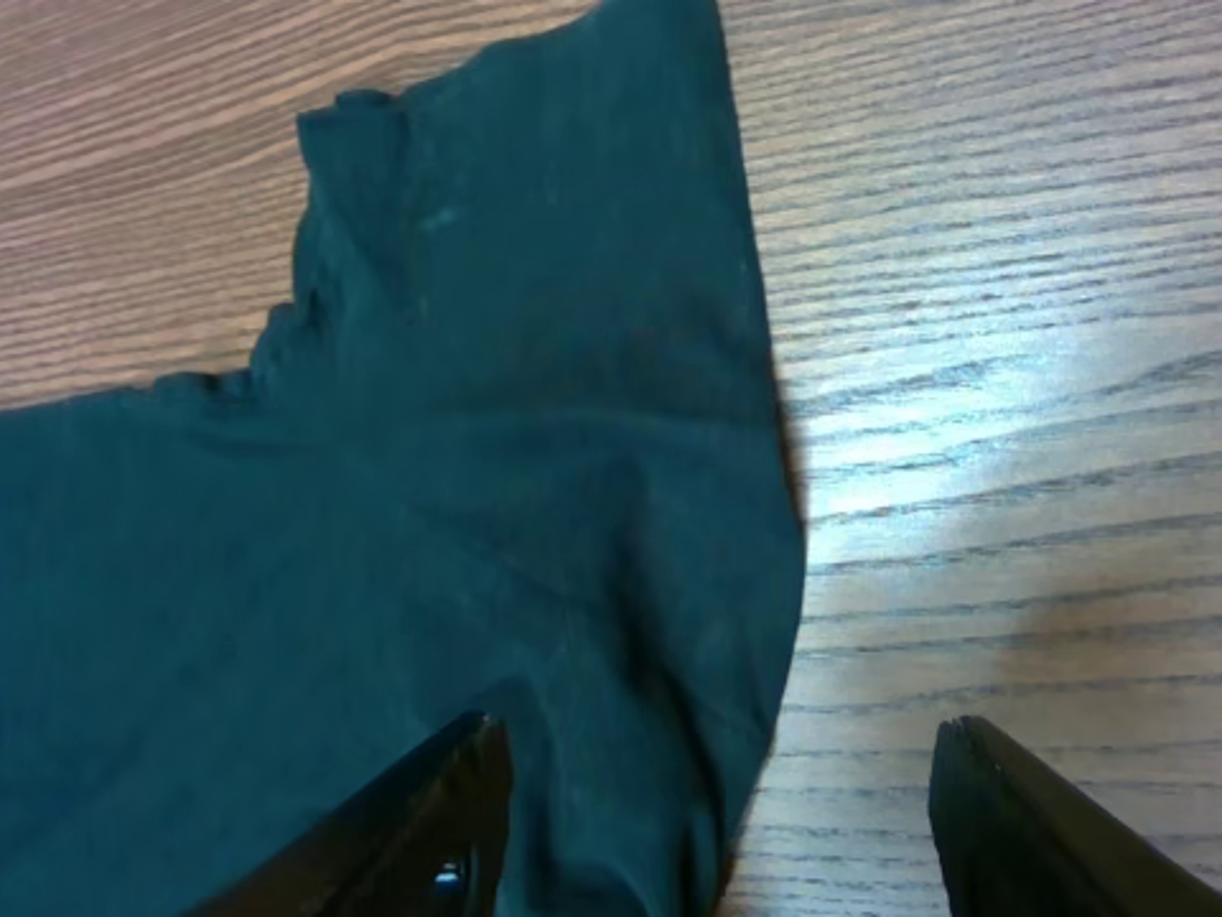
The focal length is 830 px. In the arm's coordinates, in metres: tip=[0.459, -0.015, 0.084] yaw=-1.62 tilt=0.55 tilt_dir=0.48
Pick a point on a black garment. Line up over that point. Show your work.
Black garment: at (439, 520)
Spot straight below the gripper: (844, 630)
Gap right in the picture ≈ -0.108 m
Gap up in the picture ≈ 0.023 m
Picture right, in the arm's axes = (cos(yaw), sin(yaw)) = (cos(-1.62), sin(-1.62)) = (-0.049, -0.999)
Picture up, in the arm's axes = (-sin(yaw), cos(yaw)) = (0.999, -0.049)
Move = gap right · picture right + gap up · picture up = -0.108 · (-0.049, -0.999) + 0.023 · (0.999, -0.049) = (0.028, 0.107) m
Goal = tip + move = (0.459, -0.015) + (0.028, 0.107) = (0.487, 0.092) m
Distance to move = √(0.028² + 0.107²) = 0.111 m
Already lined up (within 0.02 m)? 0.111 ≥ 0.02, so no
